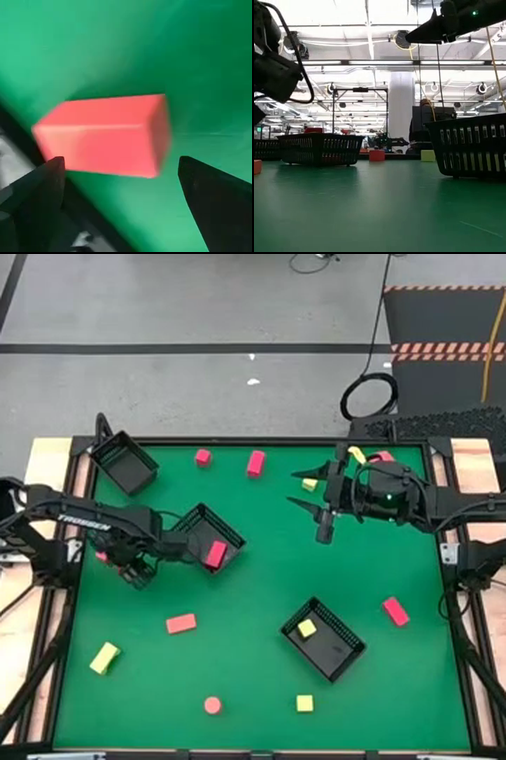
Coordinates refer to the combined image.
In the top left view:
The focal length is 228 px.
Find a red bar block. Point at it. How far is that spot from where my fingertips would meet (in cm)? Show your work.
Where the fingertips would meet: pixel (121, 168), depth ~ 11.0 cm
Red bar block: pixel (101, 136), depth ~ 10.3 cm
Forward = object depth - fingertip depth = 10.3 - 11.0 = -0.7 cm
Right of the fingertips ~ -0.9 cm
Down from the fingertips ~ -1.5 cm
Distance = sqrt(forward**2 + right**2 + down**2) = sqrt((-0.7)**2 + (-0.9)**2 + (-1.5)**2) = 1.9 cm
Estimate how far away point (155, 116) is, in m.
0.102
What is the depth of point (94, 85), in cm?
12.8
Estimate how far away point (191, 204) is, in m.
0.092
